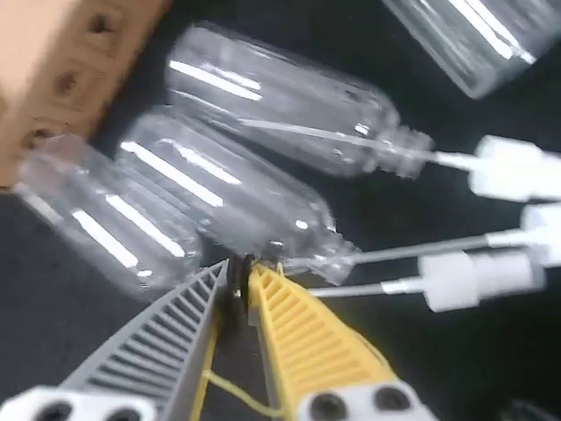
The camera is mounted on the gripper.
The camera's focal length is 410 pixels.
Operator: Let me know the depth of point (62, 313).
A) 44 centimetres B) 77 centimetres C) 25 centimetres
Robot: C) 25 centimetres
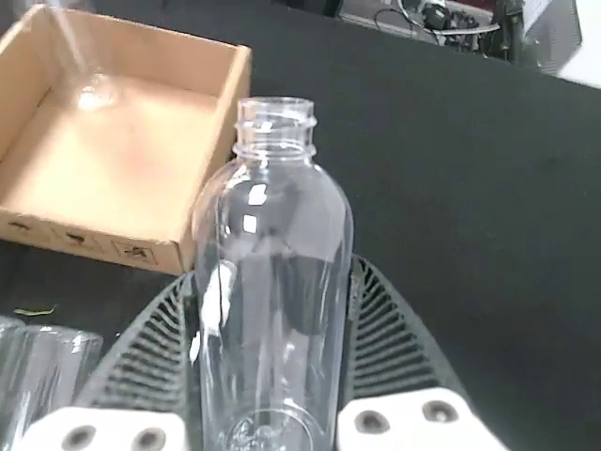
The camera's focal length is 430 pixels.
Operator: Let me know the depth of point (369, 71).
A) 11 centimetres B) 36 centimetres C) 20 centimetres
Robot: B) 36 centimetres
